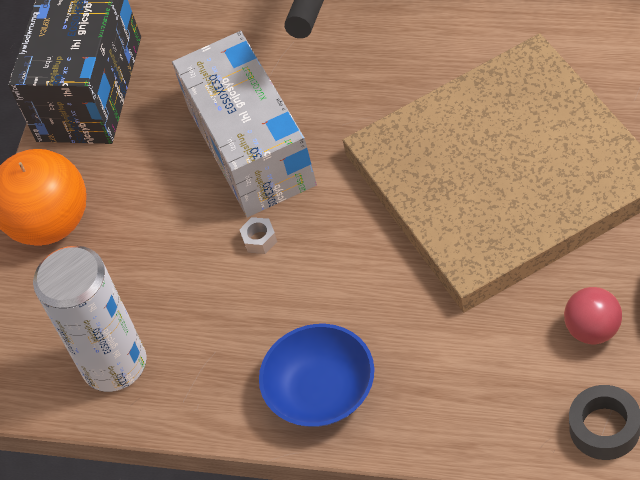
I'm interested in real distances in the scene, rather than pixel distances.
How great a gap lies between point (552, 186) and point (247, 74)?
266 mm

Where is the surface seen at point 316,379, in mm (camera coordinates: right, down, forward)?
(-3, 106, 1224)

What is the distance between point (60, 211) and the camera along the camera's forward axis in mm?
1293

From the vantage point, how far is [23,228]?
50.89 inches

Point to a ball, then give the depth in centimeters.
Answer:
[593, 315], 117.7 centimeters

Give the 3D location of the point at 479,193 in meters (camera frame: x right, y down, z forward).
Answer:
(0.126, -0.037, 1.274)

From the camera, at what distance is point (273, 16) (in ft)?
4.737

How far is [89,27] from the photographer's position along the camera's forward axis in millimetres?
1360

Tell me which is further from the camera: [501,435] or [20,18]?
[20,18]

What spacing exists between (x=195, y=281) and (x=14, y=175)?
0.553 feet

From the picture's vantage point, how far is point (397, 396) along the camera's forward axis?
1.210m

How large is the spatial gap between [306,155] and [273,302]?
4.82 inches

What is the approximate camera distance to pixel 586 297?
46.61 inches

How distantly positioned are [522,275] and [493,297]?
28mm

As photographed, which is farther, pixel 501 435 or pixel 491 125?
pixel 491 125

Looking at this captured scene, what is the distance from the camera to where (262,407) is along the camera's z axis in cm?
122.2

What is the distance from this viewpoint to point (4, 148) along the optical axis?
103.48 inches

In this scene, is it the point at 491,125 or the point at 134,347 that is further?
the point at 491,125
